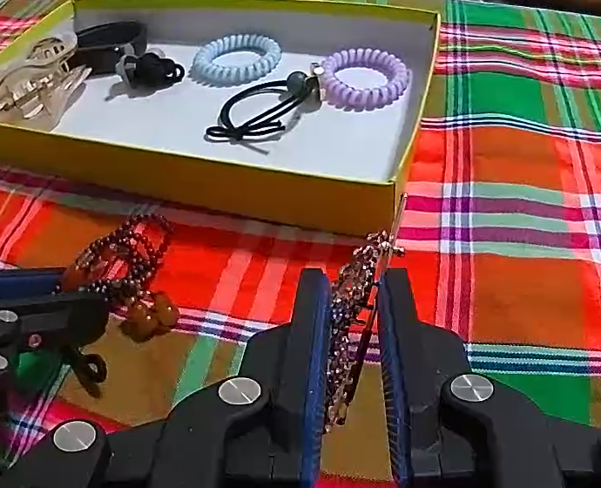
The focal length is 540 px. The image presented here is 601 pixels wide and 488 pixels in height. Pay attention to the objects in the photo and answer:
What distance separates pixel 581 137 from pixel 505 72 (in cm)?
6.6

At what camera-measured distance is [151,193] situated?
0.801ft

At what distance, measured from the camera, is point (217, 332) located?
19.8cm

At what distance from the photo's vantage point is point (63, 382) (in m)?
0.186

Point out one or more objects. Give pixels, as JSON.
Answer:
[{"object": "sparkly bracelet", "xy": [353, 290]}]

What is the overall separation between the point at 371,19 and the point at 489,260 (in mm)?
172

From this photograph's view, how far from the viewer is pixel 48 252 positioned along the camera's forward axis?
0.231 meters

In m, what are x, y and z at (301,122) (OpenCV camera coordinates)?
(0.000, -0.063, 0.273)

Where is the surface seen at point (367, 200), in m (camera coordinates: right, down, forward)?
(0.025, -0.016, 0.203)

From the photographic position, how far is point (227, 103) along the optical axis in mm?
285

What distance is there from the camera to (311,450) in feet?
0.254

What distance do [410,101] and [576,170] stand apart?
0.314 ft

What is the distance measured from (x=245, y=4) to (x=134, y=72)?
0.277 feet

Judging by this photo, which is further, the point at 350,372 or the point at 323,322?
the point at 350,372

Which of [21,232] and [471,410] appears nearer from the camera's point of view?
[471,410]

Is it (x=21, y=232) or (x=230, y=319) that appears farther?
(x=21, y=232)

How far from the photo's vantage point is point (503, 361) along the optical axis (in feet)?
0.576

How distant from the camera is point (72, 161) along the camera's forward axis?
0.247m
